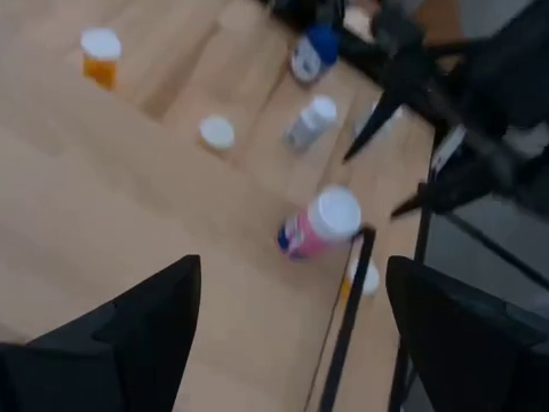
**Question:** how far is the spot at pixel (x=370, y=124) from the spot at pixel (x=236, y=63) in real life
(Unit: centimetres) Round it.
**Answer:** 39 centimetres

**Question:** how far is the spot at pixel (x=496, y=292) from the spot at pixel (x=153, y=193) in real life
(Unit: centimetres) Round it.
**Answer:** 222 centimetres

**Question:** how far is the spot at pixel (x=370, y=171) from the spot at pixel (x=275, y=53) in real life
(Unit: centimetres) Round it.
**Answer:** 27 centimetres

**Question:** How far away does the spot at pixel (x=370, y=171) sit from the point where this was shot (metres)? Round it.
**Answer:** 0.65 metres

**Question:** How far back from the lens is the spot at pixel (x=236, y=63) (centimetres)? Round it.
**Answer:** 61 centimetres

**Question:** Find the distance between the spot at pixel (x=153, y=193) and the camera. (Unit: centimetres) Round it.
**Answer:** 30 centimetres

